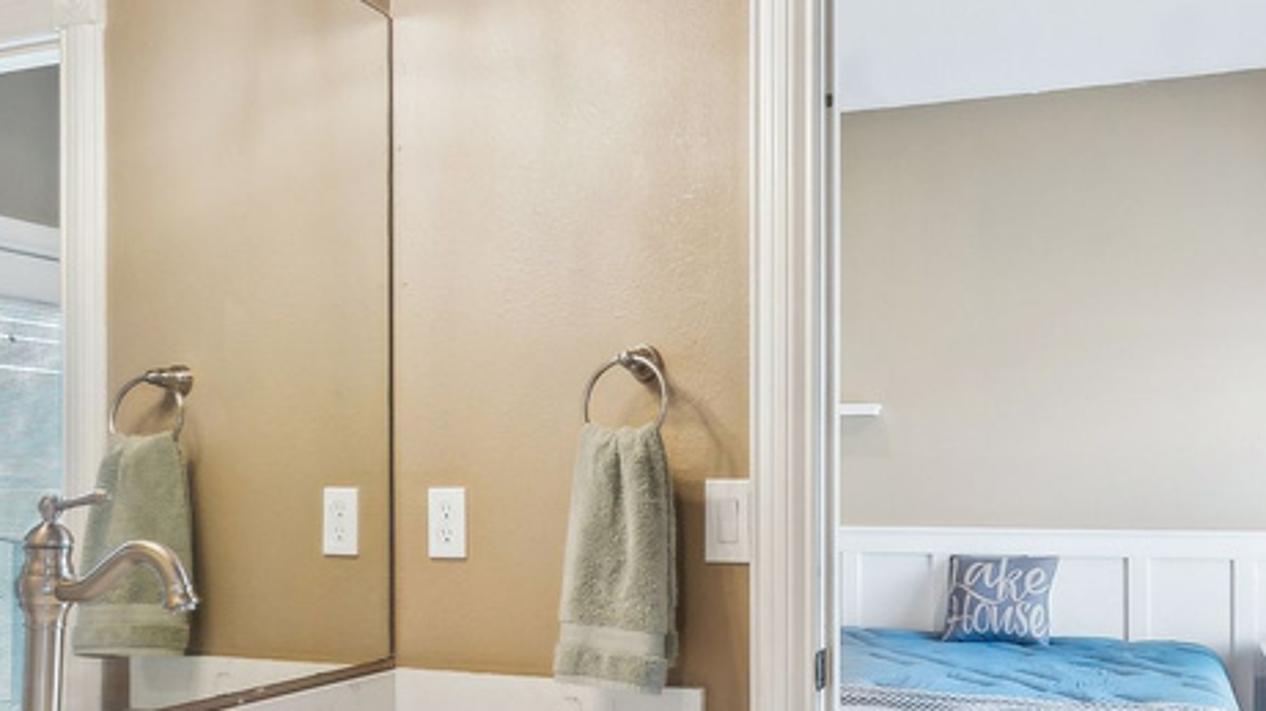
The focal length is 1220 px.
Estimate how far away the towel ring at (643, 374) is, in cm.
178.9
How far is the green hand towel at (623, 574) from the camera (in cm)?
173.2
